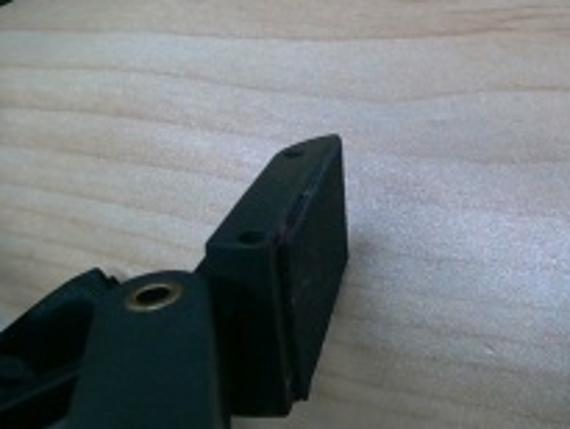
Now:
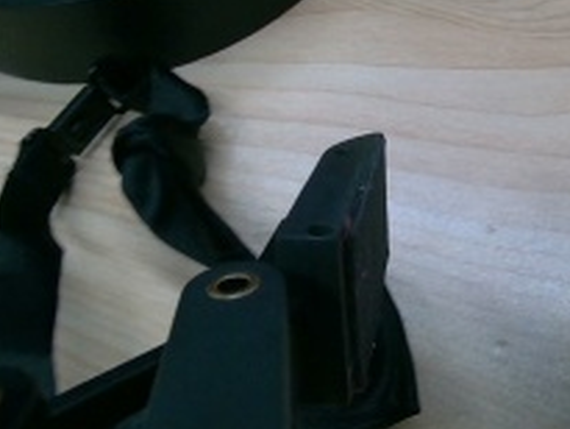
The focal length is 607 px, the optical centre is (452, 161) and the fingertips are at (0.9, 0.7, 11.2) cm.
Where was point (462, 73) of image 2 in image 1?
[300, 46]
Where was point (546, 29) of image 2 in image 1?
out of view
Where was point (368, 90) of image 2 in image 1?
[175, 68]
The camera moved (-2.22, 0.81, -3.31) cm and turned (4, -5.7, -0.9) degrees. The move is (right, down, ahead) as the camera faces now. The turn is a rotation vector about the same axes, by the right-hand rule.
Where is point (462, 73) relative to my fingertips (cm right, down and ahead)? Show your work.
In image 1: (300, 46)
Lens distortion: small
Without the rotation = (300, 46) rotated by (-4, 5.7, 0.9) degrees = (366, 89)
Parallax in x = 366 − 462 = -96 px
Pixels from centre = 366 − 452 = -86 px
Depth = (focal length × move right − pixels from centre × move ahead) / parallax = (607 × (-2.22) − (-86) × (-3.31)) / (-96) = (-1347.54 − 284.66) / (-96) = -1632.2 / (-96) = 17.0 cm
Right of the camera = (x − centre x) × depth / focal length = (462 − 452) × 17.0 / 607 = 0.3 cm
Down from the camera = (y − centre y) × depth / focal length = (73 − 161) × 17.0 / 607 = -2.5 cm
From the fingertips = (right, down, depth) − fingertips = (0.3, -2.5, 17.0) − (0.9, 0.7, 11.2) = (-0.6, -3.2, 5.8) cm
Between the fingers? no
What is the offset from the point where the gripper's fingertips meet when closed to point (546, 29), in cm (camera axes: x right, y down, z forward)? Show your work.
In image 1: out of view, so can't triangulate
Depth by eye ≈ 17.5 cm
Right of the camera = (x − centre x) × depth / focal length = (546 − 452) × 17.5 / 607 = 2.7 cm
Down from the camera = (y − centre y) × depth / focal length = (29 − 161) × 17.5 / 607 = -3.8 cm
From the fingertips = (right, down, depth) − fingertips = (2.7, -3.8, 17.5) − (0.9, 0.7, 11.2) = (1.8, -4.5, 6.3) cm
Between the fingers? no
